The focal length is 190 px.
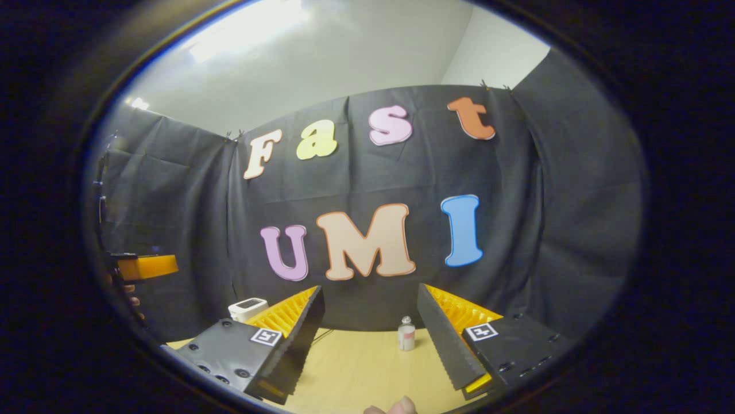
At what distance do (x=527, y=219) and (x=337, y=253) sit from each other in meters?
0.851

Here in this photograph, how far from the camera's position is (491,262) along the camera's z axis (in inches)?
23.87

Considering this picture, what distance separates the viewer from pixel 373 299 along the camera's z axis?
687 millimetres

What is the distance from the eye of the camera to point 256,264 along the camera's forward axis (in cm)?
80.9

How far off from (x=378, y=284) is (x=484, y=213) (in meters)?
0.543

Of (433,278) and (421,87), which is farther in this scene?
(421,87)

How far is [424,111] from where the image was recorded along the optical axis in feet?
2.426

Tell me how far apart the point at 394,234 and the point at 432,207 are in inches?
7.43

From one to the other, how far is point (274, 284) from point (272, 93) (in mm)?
2027

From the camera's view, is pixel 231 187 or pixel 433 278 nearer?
pixel 433 278

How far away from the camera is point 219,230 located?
84.5 cm

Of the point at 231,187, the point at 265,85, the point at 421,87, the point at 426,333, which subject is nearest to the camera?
the point at 426,333

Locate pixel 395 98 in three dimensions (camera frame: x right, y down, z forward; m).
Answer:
(0.140, -0.668, 0.786)

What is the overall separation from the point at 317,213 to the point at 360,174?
262 mm

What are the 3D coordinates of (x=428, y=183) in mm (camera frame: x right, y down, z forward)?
(236, -129, 696)

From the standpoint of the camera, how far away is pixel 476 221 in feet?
2.099

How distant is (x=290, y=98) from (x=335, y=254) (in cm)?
184.9

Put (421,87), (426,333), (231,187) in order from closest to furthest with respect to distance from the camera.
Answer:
1. (426,333)
2. (421,87)
3. (231,187)

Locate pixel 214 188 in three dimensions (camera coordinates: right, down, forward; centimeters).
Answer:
(-99.3, -16.7, 87.1)

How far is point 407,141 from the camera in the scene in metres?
0.736

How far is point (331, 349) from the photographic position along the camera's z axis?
21.10 inches

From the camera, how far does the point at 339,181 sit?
77.0 centimetres
